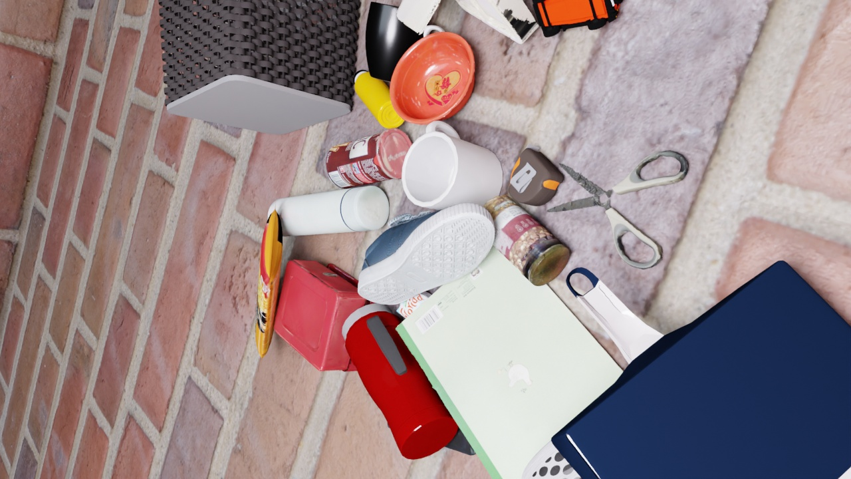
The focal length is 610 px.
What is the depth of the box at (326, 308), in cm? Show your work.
Opposite edges: (332, 264), (314, 366)
Physical size across the line of sight ≈ 15.6 cm
Size in pixels = sqrt((332 - 314)^2 + (366 - 264)^2) = 104 px
Depth = focal length * physical size / size in pixels = 610 * 15.6 / 104 = 91.5 cm
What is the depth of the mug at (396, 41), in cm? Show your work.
Opposite edges: (386, 4), (387, 82)
Physical size across the line of sight ≈ 11.1 cm
Size in pixels = sqrt((387 - 386)^2 + (82 - 4)^2) = 78 px
Depth = focal length * physical size / size in pixels = 610 * 11.1 / 78 = 86.8 cm
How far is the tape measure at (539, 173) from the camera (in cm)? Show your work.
Opposite edges: (543, 153), (514, 201)
Physical size across the line of sight ≈ 6.4 cm
Size in pixels = sqrt((543 - 514)^2 + (201 - 153)^2) = 56 px
Depth = focal length * physical size / size in pixels = 610 * 6.4 / 56 = 69.7 cm
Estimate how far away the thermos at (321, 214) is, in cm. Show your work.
Opposite edges: (268, 213), (388, 197)
Physical size across the line of sight ≈ 18.8 cm
Size in pixels = sqrt((388 - 268)^2 + (213 - 197)^2) = 121 px
Depth = focal length * physical size / size in pixels = 610 * 18.8 / 121 = 94.8 cm
